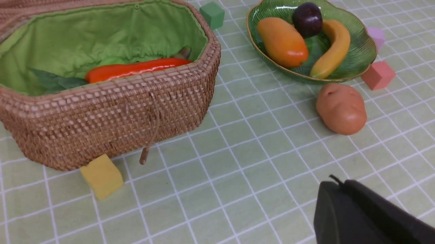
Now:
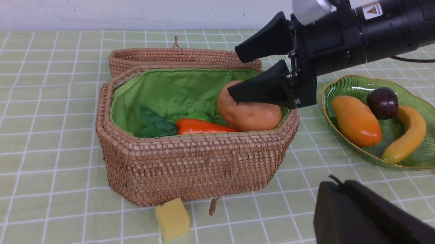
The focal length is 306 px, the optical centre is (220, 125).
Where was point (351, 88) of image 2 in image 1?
[276, 8]
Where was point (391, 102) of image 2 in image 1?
[315, 17]
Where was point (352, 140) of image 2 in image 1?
[281, 62]
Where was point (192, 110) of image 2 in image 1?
[104, 57]
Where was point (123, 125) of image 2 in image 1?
[19, 86]
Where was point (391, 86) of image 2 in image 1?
[314, 0]
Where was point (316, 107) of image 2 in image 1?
[243, 34]
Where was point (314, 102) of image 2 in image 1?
moved
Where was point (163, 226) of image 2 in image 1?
[92, 186]
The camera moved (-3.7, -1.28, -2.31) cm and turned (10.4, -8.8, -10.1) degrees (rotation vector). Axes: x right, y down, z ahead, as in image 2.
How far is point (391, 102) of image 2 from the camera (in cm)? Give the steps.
Same point in image 1: (315, 17)
Lens distortion: small
With the camera's turn undone = (315, 17) rotated by (-10.4, 8.8, 10.1) degrees = (378, 94)
Disparity in x = 378 − 391 = -13 px
Pixels from centre = 378 − 220 = 158 px
Depth = (focal length × move right − pixels from centre × move ahead) / disparity = (306 × (-3.7) − 158 × (-2.31)) / (-13) = (-1132.2 − (-364.98)) / (-13) = -767.22 / (-13) = 59.0 cm
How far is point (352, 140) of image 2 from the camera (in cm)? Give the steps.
Same point in image 1: (281, 62)
Lens distortion: small
With the camera's turn undone = (281, 62) rotated by (-10.4, 8.8, 10.1) degrees = (336, 133)
Disparity in x = 336 − 352 = -16 px
Pixels from centre = 336 − 220 = 116 px
Depth = (focal length × move right − pixels from centre × move ahead) / disparity = (306 × (-3.7) − 116 × (-2.31)) / (-16) = (-1132.2 − (-267.96)) / (-16) = -864.24 / (-16) = 54.0 cm
